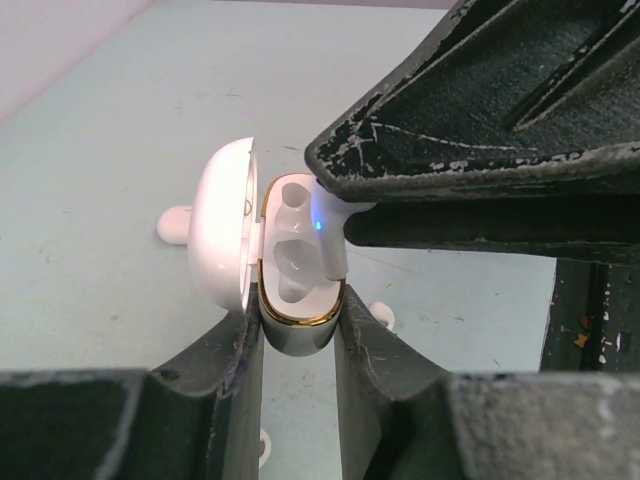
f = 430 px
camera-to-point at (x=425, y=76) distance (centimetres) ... 8
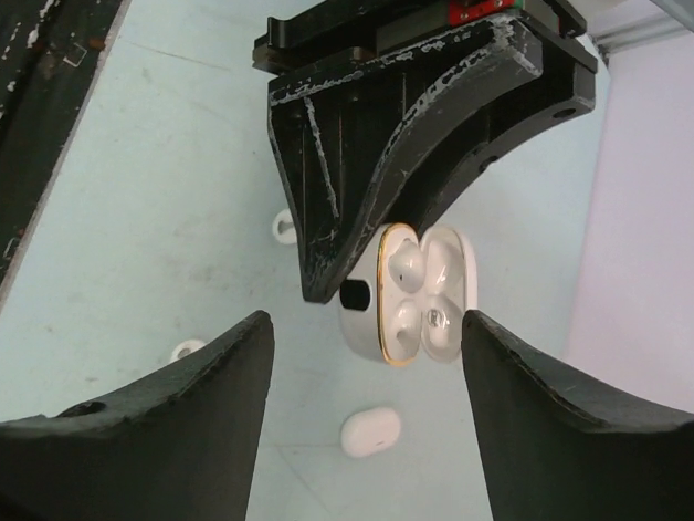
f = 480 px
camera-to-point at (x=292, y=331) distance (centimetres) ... 39
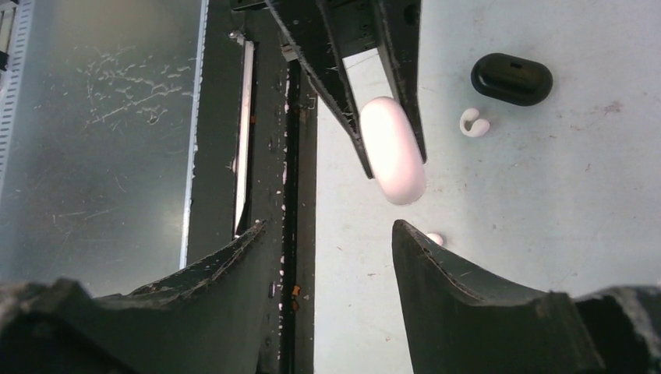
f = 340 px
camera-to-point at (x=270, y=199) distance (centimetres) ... 36
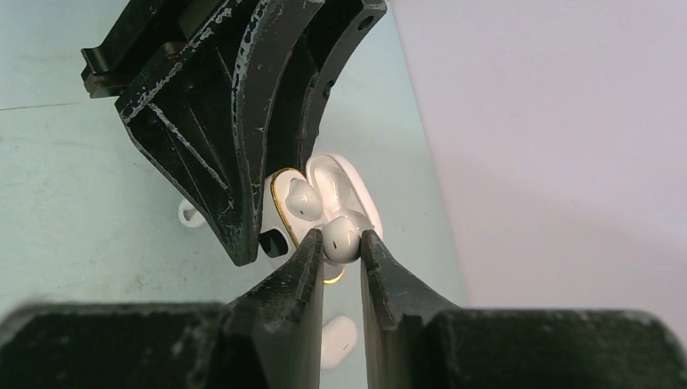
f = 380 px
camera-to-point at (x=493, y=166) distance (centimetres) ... 71
